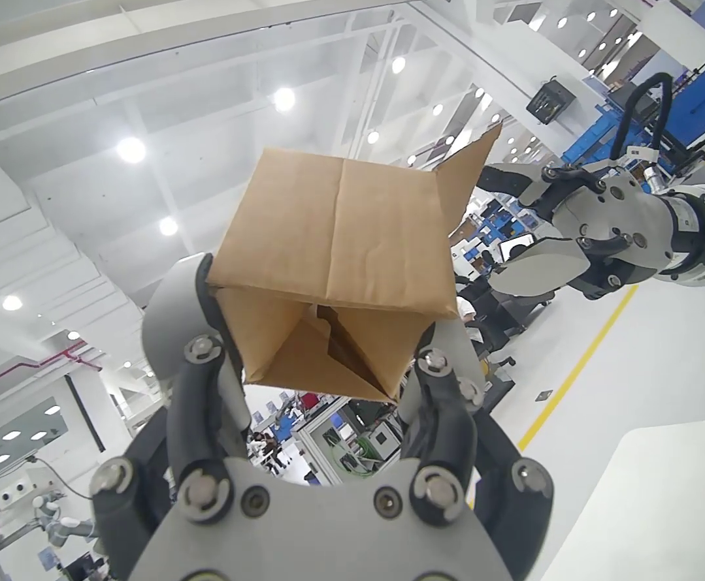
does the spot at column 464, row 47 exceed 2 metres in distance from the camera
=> yes
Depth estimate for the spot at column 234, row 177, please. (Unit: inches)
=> 173 inches
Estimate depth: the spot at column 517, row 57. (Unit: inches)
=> 120 inches
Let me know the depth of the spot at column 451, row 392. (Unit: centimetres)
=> 9 centimetres
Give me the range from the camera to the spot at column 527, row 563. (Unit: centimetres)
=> 7 centimetres
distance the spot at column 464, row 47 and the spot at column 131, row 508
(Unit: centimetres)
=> 421 centimetres
